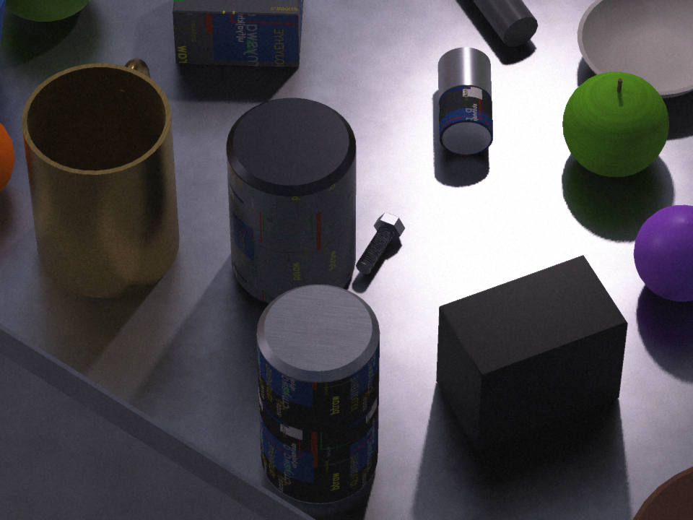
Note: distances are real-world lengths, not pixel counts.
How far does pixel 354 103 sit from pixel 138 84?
0.595ft

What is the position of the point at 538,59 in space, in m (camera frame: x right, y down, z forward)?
(0.121, -0.126, 1.899)

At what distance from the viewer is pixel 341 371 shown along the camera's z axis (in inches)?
62.70

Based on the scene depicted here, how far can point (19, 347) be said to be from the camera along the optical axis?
1766 millimetres

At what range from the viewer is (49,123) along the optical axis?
175.9cm

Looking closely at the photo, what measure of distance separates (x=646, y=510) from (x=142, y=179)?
34.0 cm

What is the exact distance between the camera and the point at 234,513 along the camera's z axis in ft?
8.598

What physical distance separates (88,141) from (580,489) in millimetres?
362

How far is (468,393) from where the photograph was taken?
1.686m

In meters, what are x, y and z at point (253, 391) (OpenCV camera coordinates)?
(-0.053, 0.076, 1.734)

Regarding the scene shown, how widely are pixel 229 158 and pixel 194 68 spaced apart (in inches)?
7.94

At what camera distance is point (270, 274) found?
1.747m

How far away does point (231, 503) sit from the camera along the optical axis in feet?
8.618

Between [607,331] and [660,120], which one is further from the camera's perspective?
[660,120]

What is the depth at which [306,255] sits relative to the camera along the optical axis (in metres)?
1.731

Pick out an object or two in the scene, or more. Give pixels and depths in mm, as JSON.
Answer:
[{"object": "can", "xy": [291, 197], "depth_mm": 1690}, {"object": "bolt", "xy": [379, 243], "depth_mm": 1789}]

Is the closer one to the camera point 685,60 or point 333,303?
point 333,303

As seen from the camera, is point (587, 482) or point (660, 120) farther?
point (660, 120)
